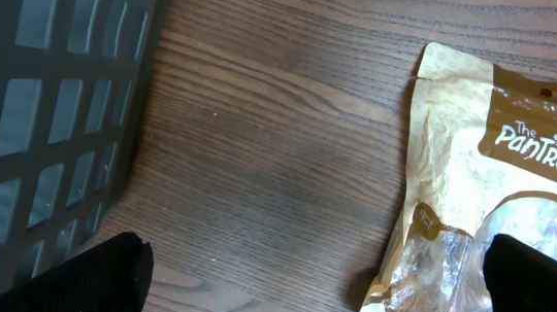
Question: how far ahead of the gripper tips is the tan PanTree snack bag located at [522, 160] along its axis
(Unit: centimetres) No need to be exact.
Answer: 10 centimetres

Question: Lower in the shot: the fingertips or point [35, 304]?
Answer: Point [35, 304]

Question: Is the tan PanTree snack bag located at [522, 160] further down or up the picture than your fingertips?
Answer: Up

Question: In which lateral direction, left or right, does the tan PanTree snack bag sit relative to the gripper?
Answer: Right

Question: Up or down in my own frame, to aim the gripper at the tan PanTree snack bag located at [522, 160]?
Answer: Down

